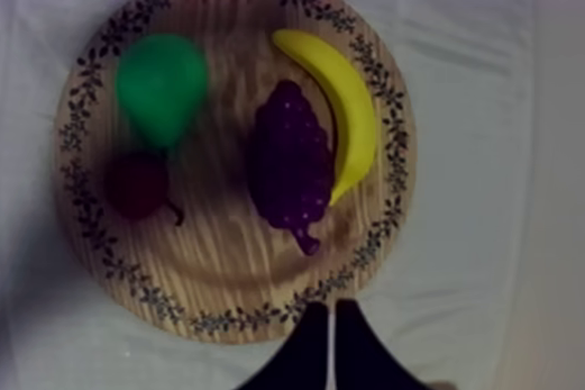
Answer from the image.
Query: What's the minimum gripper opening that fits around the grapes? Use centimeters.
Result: about 6.7 cm
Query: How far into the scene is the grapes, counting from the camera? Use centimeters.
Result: about 30.8 cm
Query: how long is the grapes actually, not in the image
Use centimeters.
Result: about 11.6 cm
